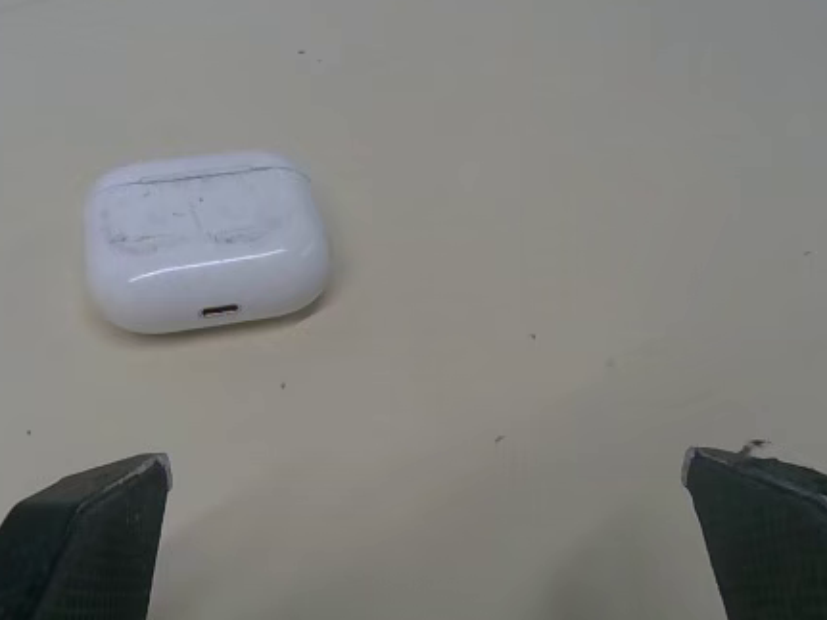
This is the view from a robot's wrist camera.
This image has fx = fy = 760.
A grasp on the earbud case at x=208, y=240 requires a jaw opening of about 0.050 metres.
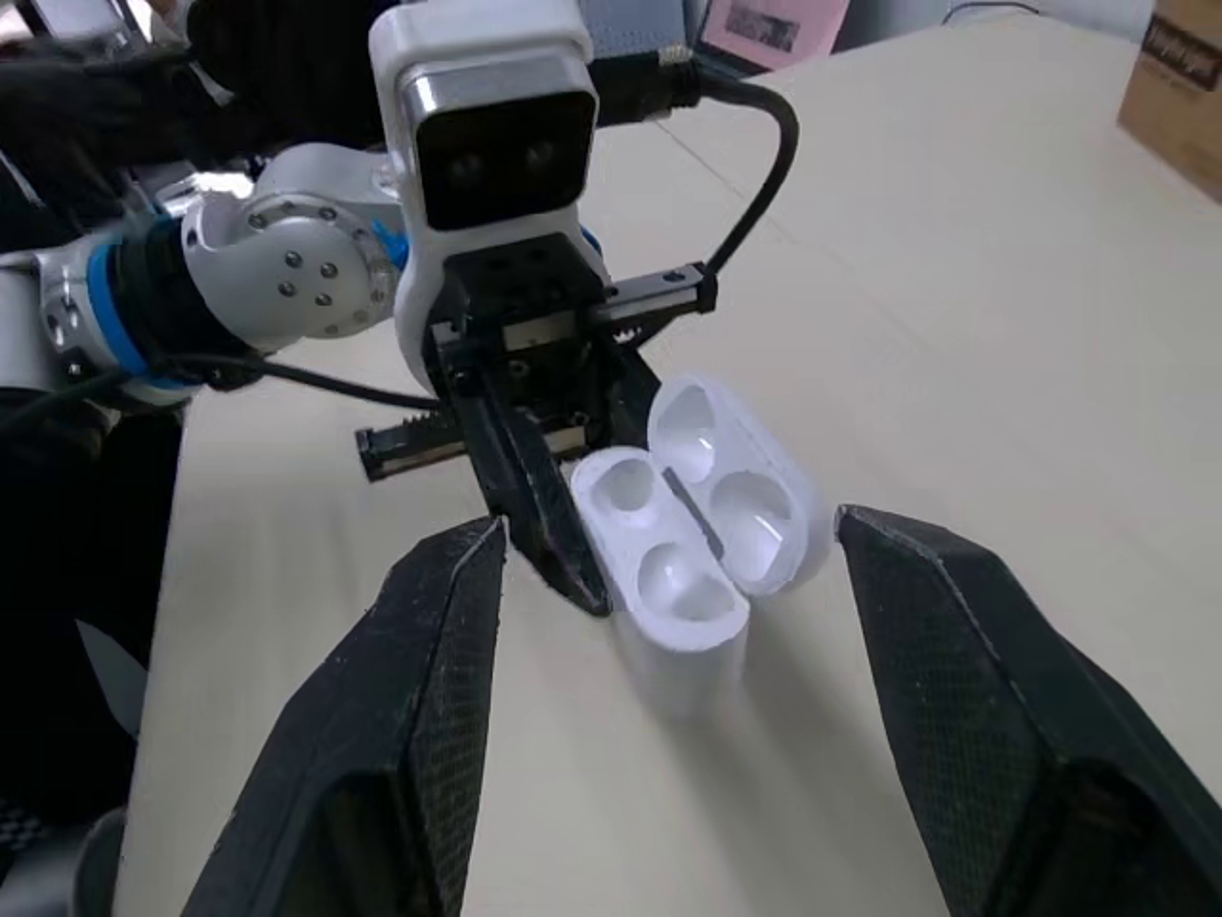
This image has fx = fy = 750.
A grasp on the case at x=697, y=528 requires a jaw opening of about 0.040 metres.
